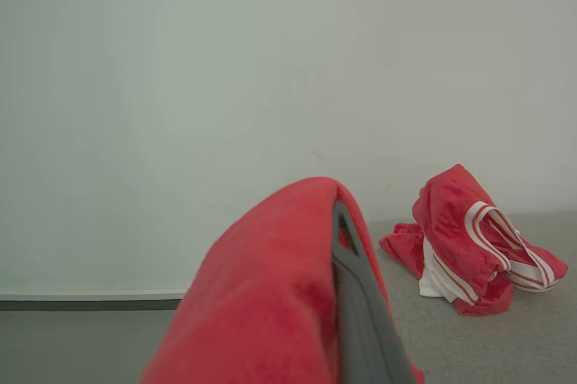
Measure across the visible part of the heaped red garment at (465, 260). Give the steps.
Real span: about 12.4 cm
Endpoints: (432, 295), (506, 217)
Span in pixels = sqrt((506 - 432)^2 + (295 - 217)^2) = 108 px
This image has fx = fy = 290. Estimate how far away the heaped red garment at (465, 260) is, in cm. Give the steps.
Distance = focal length * real span / span in pixels = 290 * 12.4 / 108 = 33.3 cm
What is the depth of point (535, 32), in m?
0.509
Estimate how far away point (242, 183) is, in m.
0.633
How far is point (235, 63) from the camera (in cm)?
52.7
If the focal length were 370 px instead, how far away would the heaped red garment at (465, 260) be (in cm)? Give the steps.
Distance = focal length * real span / span in pixels = 370 * 12.4 / 108 = 42.5 cm
